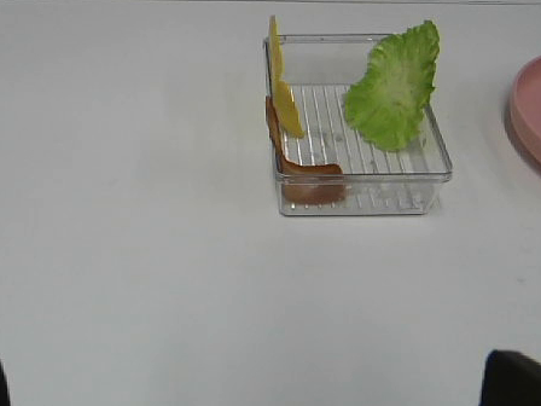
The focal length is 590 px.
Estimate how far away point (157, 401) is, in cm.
36.9
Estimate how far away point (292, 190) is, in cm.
46.1
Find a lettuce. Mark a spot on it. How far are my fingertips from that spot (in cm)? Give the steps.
Where the fingertips would meet: pixel (243, 396), depth ≈ 12.1 cm
Lettuce: pixel (391, 85), depth ≈ 51.1 cm
Forward = object depth - fingertip depth = 51.1 - 12.1 = 39.0 cm
Right of the fingertips ≈ 12.6 cm
Down from the fingertips ≈ -16.3 cm
Distance = sqrt(forward^2 + right^2 + down^2) = sqrt(39.0^2 + 12.6^2 + (-16.3)^2) = 44.1 cm
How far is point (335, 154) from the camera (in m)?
0.523
